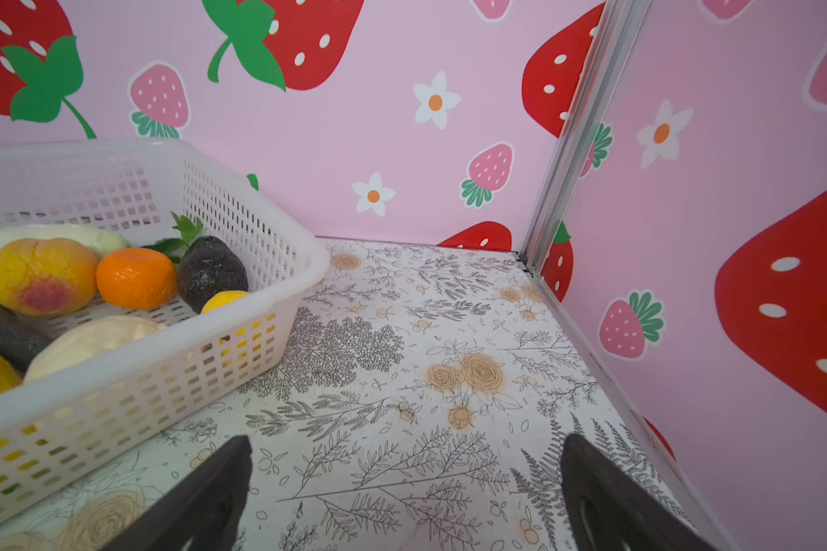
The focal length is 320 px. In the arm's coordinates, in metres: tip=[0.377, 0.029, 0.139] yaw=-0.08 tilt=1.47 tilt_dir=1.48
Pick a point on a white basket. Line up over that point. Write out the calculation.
White basket: at (34, 437)
Spot straight below the gripper: below the picture
Offset right in the picture ≈ -0.167 m
Offset up in the picture ≈ 0.037 m
Picture right, in the arm's axes = (cos(yaw), sin(yaw)) = (cos(-0.08), sin(-0.08)) = (0.997, -0.080)
Picture up, in the arm's axes = (-sin(yaw), cos(yaw)) = (0.080, 0.997)
Move = offset right × picture right + offset up × picture up = -0.167 × (0.997, -0.080) + 0.037 × (0.080, 0.997) = (-0.164, 0.050) m
Target = tip + move = (0.377, 0.029) + (-0.164, 0.050) = (0.213, 0.079) m
Distance to move = √((-0.164)² + 0.050²) = 0.171 m
Lined up to begin with (within 0.02 m)? 0.171 ≥ 0.02, so no
